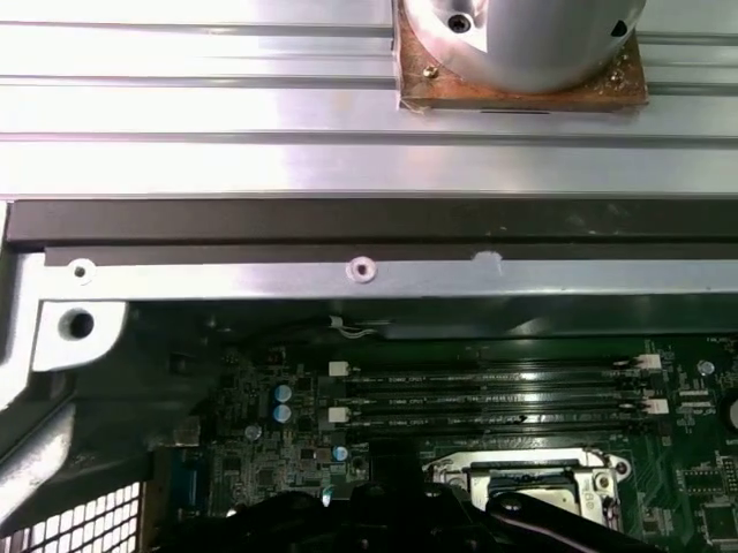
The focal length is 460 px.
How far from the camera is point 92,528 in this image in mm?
142

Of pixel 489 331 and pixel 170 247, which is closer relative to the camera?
pixel 170 247

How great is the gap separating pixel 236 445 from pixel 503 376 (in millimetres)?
132

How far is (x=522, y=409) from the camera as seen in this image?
0.221 m

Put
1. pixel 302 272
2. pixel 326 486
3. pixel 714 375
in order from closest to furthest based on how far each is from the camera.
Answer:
pixel 302 272
pixel 326 486
pixel 714 375

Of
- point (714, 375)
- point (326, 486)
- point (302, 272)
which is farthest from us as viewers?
point (714, 375)

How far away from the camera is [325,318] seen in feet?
0.587

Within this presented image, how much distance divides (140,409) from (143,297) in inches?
2.37

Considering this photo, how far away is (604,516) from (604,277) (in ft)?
0.579

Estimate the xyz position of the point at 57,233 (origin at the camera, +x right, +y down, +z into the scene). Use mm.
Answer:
(-57, -9, 83)

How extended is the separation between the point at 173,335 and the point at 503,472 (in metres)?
0.161

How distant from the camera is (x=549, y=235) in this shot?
3.31 inches

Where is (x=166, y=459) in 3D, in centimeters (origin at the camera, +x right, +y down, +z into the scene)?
(-8.5, 7.6, 19.4)

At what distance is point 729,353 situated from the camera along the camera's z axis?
0.769 feet

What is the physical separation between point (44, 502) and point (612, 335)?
232mm

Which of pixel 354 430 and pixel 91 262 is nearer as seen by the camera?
pixel 91 262

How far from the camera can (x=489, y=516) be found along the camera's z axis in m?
0.105

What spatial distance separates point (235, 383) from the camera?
0.220 meters

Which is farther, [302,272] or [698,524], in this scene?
[698,524]

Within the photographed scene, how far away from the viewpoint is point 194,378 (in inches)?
6.20

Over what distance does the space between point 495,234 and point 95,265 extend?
0.073m

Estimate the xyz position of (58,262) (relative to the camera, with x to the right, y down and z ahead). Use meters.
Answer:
(-0.056, -0.003, 0.082)

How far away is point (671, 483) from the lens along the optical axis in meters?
0.218
